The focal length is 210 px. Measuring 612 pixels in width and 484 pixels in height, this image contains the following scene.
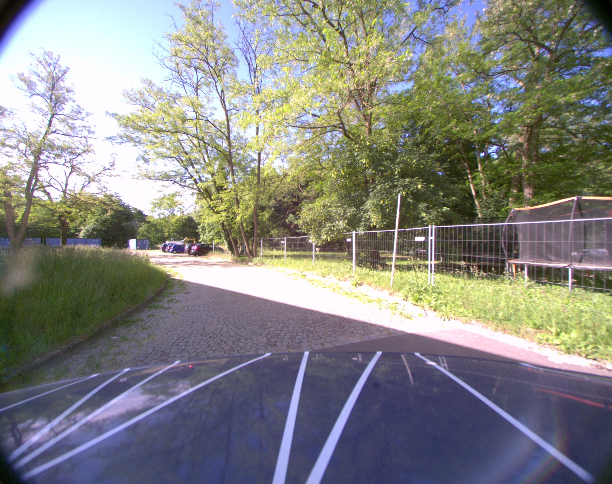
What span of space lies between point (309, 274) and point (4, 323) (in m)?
9.14

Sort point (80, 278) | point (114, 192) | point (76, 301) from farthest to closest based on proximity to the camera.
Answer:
point (114, 192)
point (80, 278)
point (76, 301)

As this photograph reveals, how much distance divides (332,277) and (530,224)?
21.8 ft

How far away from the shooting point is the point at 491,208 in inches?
577

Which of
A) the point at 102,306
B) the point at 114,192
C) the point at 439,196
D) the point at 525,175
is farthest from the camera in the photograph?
the point at 114,192

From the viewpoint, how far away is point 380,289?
689 cm

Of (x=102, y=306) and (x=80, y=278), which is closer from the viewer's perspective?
(x=102, y=306)

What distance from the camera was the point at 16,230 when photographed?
16.6 m

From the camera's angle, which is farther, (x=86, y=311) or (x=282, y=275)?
(x=282, y=275)

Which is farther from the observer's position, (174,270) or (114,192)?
(114,192)

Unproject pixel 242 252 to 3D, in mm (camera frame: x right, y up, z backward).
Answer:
(-6425, -808, -21467)

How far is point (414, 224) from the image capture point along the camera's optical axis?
7.86m

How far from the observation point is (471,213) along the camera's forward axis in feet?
78.1

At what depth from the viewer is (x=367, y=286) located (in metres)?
7.35

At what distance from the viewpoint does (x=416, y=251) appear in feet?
28.5

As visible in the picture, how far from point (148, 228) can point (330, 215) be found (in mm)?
70771

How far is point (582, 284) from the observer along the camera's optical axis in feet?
20.1

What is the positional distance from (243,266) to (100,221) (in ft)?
200

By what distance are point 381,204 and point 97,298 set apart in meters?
8.16

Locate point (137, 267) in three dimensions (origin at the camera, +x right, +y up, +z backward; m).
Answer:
(-5.71, -0.77, -7.21)

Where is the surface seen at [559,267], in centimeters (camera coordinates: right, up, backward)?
(822, -75, -701)

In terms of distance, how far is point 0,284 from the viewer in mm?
4144

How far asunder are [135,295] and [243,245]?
52.4 feet
